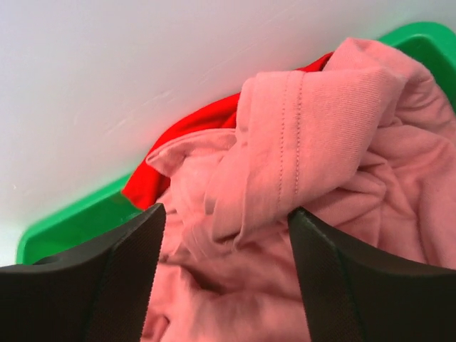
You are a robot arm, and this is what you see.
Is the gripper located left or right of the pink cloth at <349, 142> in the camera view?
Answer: Left
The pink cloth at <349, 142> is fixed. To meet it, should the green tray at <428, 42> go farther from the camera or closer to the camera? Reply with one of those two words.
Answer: Closer
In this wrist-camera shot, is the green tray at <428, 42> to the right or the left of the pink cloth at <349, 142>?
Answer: Right
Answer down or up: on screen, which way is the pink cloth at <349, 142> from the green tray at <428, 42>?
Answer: Down
